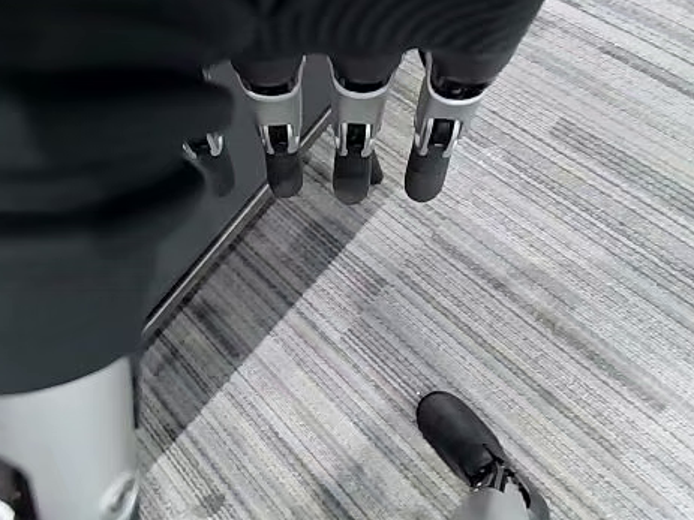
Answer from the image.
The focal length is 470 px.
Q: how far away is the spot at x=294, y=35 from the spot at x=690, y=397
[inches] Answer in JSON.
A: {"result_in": 25.1}
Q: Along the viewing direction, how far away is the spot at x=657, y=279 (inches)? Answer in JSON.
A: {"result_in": 23.3}
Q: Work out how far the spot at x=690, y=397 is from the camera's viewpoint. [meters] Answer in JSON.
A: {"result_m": 0.546}
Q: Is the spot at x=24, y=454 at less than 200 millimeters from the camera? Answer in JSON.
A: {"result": true}
